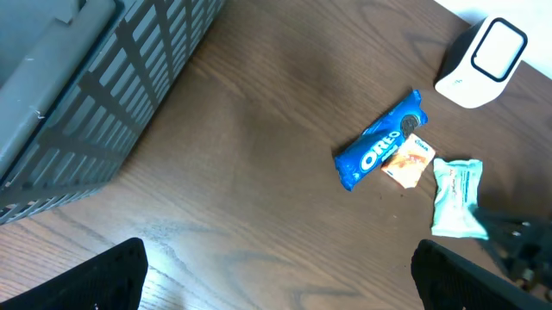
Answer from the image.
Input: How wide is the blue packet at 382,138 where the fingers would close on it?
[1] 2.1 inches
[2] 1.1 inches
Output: 1
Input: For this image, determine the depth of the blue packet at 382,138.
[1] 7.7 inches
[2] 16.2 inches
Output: 2
